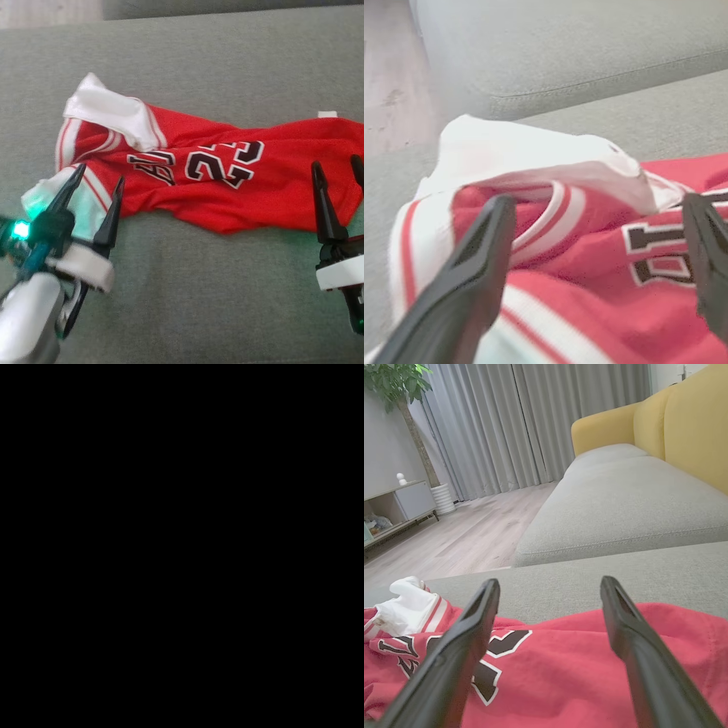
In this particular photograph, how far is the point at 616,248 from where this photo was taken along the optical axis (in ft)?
0.549

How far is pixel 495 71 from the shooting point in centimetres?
55.8

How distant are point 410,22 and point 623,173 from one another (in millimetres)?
2368

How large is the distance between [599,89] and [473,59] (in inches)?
7.80

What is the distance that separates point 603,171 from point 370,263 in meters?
0.135

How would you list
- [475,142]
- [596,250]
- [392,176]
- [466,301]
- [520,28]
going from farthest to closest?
[520,28]
[392,176]
[475,142]
[596,250]
[466,301]

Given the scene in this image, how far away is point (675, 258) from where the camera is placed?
0.590 feet

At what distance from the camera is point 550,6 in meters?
0.718

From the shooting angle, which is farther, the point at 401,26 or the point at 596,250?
the point at 401,26

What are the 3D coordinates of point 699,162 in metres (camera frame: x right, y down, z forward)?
(0.091, -0.012, 0.242)

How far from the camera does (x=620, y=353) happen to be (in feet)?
0.428

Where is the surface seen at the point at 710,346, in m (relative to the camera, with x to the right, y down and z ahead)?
(0.057, 0.057, 0.140)

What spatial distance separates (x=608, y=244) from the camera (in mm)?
168

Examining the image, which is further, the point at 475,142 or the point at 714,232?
the point at 475,142

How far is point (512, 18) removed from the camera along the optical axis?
0.697 metres

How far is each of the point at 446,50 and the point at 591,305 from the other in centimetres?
65.3

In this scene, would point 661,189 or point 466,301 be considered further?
point 661,189

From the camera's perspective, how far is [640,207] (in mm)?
176

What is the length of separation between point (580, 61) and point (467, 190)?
404 mm

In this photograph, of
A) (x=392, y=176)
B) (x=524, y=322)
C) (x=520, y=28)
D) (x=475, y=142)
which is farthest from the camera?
(x=520, y=28)

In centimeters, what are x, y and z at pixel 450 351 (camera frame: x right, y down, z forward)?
(-1.6, 2.8, 7.2)

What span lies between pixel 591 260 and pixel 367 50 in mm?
2028

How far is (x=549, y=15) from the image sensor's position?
668 mm
